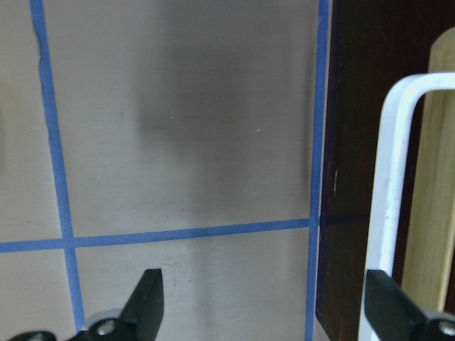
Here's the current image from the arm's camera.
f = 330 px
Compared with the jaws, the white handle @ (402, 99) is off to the right.
